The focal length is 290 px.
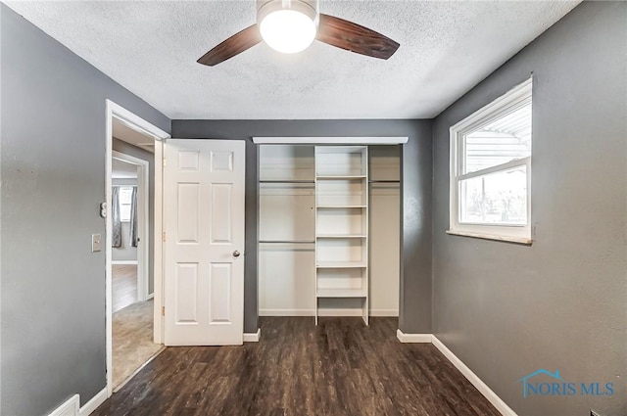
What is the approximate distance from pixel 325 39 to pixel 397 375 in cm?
257

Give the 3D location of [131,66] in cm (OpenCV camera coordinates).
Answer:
(-126, -98, 198)

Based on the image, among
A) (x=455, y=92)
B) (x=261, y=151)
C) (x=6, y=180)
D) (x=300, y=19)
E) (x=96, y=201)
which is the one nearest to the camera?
(x=300, y=19)

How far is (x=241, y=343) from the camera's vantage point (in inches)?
117

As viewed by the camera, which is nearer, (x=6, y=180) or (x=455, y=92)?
(x=6, y=180)

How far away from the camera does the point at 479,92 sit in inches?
88.5

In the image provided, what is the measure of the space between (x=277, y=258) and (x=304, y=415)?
203 cm

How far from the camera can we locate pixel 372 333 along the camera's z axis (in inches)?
130

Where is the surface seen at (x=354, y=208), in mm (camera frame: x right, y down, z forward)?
(523, 0, 3684)

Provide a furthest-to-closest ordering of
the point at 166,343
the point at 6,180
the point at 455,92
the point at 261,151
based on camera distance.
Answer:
the point at 261,151 > the point at 166,343 > the point at 455,92 > the point at 6,180

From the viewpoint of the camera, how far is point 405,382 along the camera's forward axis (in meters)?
2.35

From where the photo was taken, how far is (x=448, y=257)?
2.74 meters

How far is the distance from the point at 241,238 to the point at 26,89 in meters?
1.91

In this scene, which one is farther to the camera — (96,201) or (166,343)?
(166,343)

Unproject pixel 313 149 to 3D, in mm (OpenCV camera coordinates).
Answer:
(6, -768, 3742)

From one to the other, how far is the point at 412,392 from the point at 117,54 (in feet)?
10.4

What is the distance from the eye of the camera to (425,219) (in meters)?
3.09

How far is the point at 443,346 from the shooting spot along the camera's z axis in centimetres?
283

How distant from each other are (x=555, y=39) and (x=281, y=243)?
10.3 ft

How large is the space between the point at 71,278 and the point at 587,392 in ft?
9.49

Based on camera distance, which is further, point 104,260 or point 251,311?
point 251,311

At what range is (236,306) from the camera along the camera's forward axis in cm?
296

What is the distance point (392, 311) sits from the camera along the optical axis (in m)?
3.78
